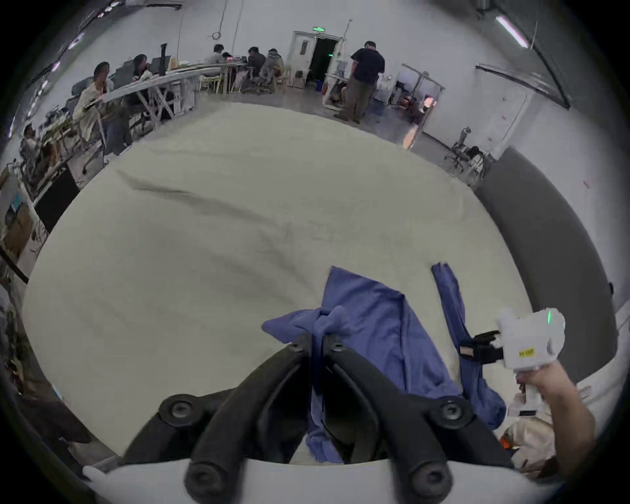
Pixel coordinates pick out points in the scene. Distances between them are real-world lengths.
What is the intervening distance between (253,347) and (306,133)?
0.798 meters

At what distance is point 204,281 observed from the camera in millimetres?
263

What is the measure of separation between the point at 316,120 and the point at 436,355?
3.674ft

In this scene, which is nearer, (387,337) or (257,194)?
(387,337)

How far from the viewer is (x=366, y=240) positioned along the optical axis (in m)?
0.406

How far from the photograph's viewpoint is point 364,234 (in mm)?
414

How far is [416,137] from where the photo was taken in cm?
422.3

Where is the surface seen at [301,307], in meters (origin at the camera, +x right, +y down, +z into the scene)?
(-0.022, 0.086, 0.284)

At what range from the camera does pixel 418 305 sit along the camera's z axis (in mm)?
342

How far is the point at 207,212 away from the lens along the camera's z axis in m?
0.338

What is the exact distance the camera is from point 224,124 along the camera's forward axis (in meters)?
0.613

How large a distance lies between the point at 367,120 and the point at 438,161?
6.110ft

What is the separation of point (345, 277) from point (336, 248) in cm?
6.5

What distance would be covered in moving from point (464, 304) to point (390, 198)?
38.2cm

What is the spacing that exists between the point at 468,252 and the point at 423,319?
0.396m

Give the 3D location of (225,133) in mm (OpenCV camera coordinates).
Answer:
(-340, -453, 561)

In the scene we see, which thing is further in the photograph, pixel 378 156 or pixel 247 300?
pixel 378 156

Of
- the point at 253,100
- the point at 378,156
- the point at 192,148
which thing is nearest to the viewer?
the point at 192,148

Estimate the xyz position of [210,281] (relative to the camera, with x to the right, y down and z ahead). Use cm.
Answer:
(-16.7, 4.6, 26.7)

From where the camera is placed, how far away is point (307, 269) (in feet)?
1.070

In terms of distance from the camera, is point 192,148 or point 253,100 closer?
point 192,148

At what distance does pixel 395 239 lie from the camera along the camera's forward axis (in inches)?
17.12

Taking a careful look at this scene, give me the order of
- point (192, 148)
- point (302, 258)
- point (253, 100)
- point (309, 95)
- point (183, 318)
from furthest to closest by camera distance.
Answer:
1. point (309, 95)
2. point (253, 100)
3. point (192, 148)
4. point (302, 258)
5. point (183, 318)
